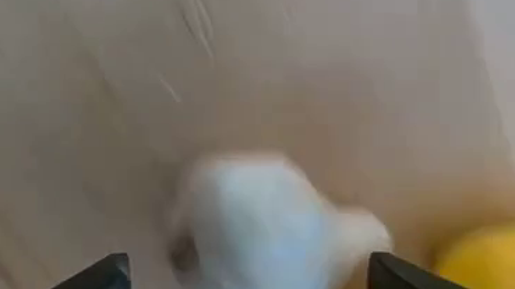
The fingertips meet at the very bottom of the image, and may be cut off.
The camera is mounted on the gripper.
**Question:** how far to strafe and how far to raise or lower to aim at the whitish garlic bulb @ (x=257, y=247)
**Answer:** left: 2 millimetres, up: 10 millimetres

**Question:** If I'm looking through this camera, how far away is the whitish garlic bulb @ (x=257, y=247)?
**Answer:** 99 millimetres

